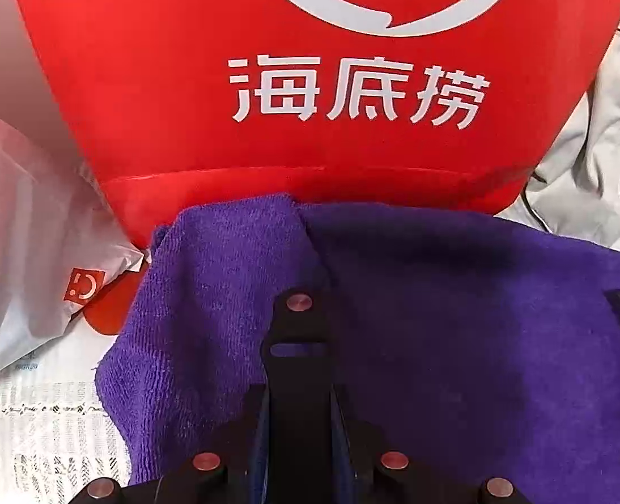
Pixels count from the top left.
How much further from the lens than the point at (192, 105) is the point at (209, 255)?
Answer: Around 2.8 centimeters deeper.
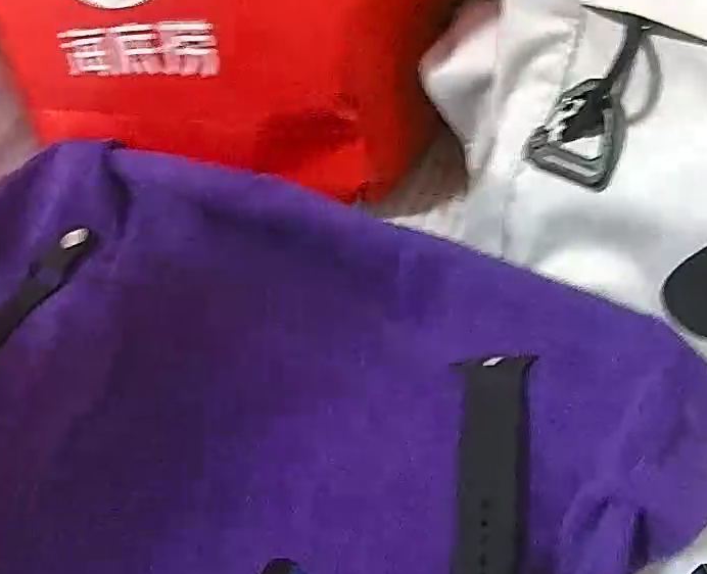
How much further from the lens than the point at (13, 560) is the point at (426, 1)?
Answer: Around 7.9 centimeters deeper.
